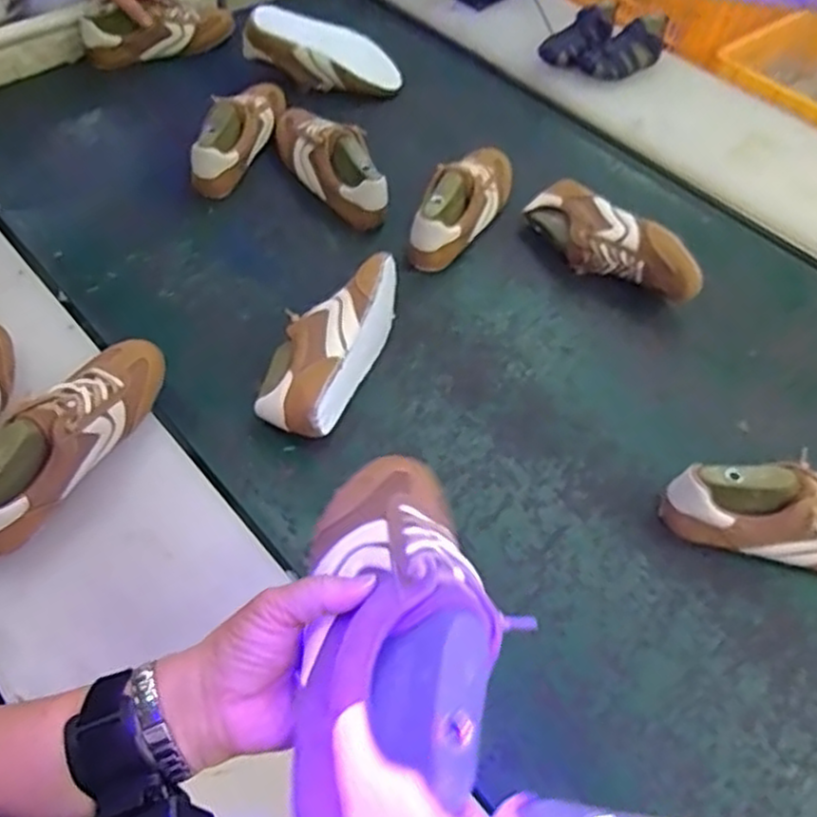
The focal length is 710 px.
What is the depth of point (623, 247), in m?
0.899
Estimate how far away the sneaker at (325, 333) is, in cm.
82.2
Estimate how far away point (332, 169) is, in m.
0.976
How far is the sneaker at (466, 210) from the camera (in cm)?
97.5
